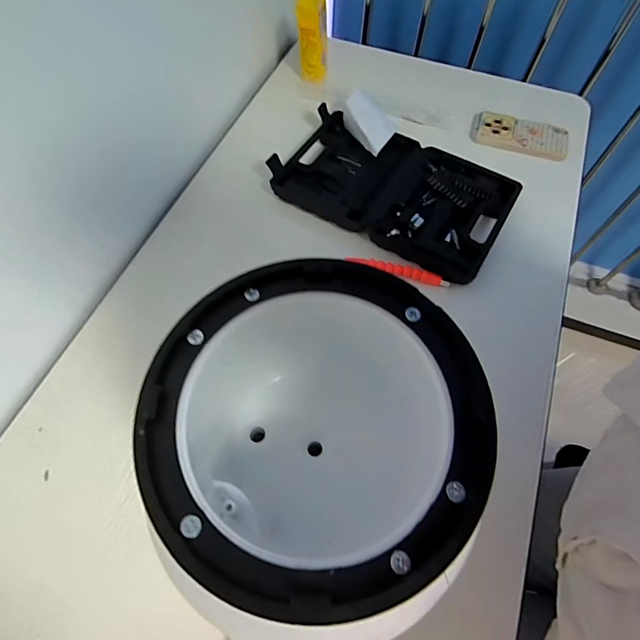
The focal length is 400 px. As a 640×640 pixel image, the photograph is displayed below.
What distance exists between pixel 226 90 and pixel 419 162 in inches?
18.77

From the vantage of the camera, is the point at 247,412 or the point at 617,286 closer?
the point at 247,412

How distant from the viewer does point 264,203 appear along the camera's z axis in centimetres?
62.8

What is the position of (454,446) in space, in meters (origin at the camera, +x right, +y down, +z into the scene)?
(0.051, 0.048, 0.151)

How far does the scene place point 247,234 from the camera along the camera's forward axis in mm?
593

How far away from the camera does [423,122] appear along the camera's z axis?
74.3 centimetres

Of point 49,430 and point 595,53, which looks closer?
point 49,430

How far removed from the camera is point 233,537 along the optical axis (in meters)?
0.139

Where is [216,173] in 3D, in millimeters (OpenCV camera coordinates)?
(-162, -231, 631)

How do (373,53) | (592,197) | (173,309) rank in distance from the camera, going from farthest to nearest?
(592,197)
(373,53)
(173,309)

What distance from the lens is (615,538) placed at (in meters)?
0.251

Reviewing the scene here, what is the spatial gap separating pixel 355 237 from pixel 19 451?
504mm

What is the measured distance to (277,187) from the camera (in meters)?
0.619

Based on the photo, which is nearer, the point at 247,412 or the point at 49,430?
the point at 247,412

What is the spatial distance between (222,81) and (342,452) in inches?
34.03

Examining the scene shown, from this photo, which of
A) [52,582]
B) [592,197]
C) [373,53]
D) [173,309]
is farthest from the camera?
[592,197]

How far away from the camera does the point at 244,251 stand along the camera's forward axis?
590 millimetres

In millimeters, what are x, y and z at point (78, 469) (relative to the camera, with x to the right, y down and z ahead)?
(-276, 170, 457)

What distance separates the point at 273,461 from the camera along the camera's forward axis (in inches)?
9.53

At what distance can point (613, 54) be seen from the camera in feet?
2.675

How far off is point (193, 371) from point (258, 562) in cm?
7.5

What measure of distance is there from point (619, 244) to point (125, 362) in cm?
138.7

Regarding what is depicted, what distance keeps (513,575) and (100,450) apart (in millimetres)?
540
